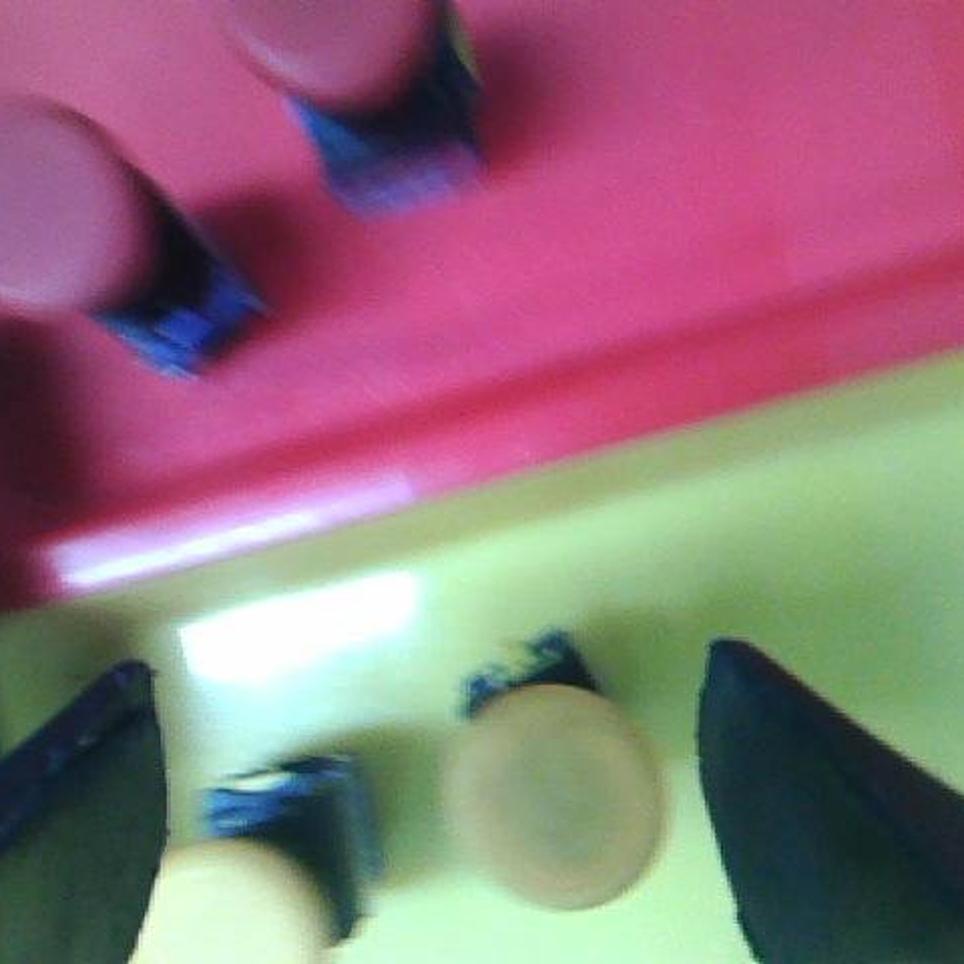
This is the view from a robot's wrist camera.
Tool tip up/down in camera frame to the yellow button at pixel 555,784 = down
Tool tip up/down in camera frame to the red tray at pixel 742,205 = up
the yellow tray at pixel 872,531 offset left or right of the fingertips = 10.2 cm right
forward end effector travel left to the red tray at pixel 742,205 = 14.8 cm
the yellow button at pixel 555,784 left or right of hand = right
the red tray at pixel 742,205 horizontal side vs hand = right
forward gap from the gripper tips along the gripper's pointing direction to the yellow button at pixel 555,784 = 4.0 cm
